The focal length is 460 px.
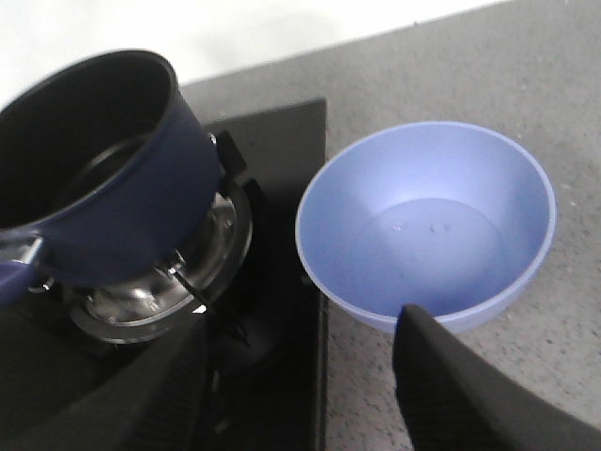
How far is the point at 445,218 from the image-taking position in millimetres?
333

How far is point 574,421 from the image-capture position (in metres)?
0.07

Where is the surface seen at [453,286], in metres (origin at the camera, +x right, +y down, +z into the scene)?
(0.099, 0.047, 0.307)

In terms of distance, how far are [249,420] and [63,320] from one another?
208mm

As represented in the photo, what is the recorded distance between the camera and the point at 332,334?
31.9cm

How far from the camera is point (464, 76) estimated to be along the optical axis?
1.434 feet

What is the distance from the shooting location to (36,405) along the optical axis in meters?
0.36

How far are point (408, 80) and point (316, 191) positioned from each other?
0.21m

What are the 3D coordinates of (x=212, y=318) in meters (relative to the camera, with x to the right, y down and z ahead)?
(-0.071, 0.079, 0.355)

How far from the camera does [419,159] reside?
331 mm

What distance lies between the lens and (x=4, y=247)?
269 mm

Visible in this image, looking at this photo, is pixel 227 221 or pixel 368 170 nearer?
pixel 368 170

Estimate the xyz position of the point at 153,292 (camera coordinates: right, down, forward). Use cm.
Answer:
(-12.1, 6.2, 37.0)

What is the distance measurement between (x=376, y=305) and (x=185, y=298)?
0.15 m

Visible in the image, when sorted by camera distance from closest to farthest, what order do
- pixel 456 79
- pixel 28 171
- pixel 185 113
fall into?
1. pixel 185 113
2. pixel 28 171
3. pixel 456 79

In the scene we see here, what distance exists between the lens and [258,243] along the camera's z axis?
38.6 cm

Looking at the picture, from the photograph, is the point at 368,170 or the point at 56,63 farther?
the point at 56,63

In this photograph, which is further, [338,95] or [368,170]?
[338,95]

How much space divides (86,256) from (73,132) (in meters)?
0.14

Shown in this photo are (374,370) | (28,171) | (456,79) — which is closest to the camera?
(374,370)

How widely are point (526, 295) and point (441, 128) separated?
121 millimetres

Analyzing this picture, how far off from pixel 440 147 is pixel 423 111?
0.390 ft

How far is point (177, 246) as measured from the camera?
32.5 cm
